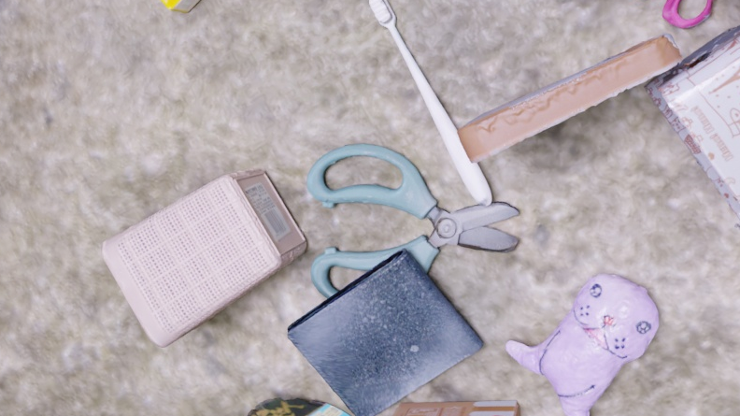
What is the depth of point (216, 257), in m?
0.603
